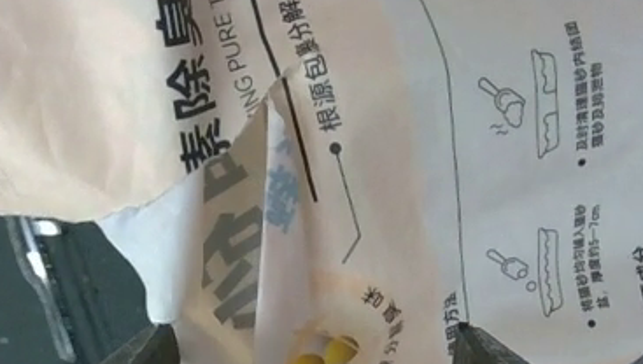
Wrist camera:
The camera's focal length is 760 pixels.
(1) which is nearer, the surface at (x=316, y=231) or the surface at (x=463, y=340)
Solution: the surface at (x=463, y=340)
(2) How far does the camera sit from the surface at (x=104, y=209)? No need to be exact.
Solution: around 0.15m
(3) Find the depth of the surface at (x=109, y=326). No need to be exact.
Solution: around 0.36m
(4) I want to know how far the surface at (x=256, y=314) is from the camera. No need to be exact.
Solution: around 0.15m
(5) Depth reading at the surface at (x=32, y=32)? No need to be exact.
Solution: around 0.14m
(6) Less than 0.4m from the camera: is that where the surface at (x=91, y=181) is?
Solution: yep
